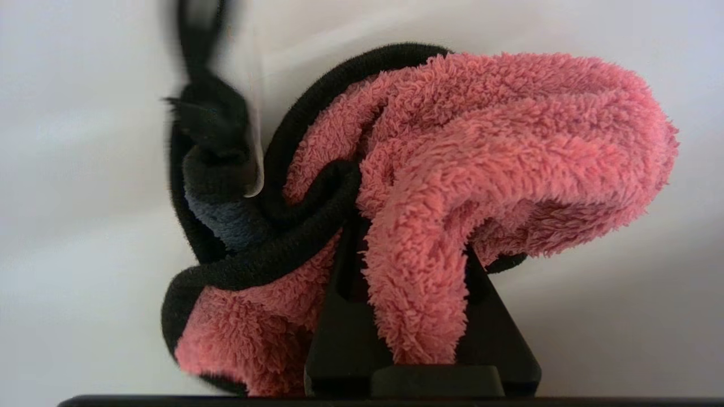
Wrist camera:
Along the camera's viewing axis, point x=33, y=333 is 12.2 cm out.
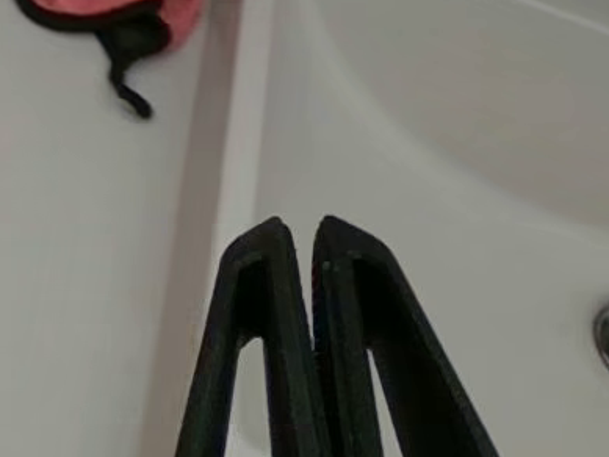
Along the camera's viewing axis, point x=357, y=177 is 59.9 cm out.
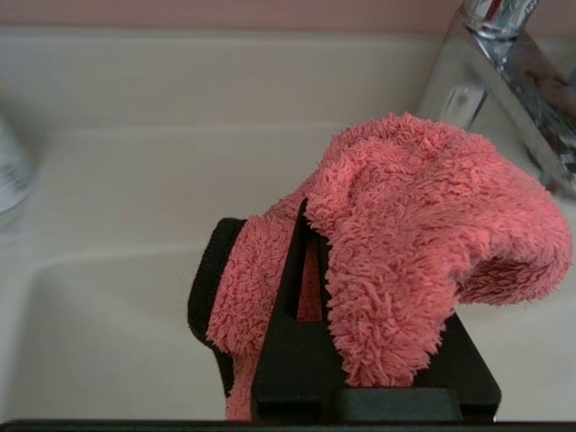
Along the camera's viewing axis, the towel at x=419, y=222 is 7.7 cm out.
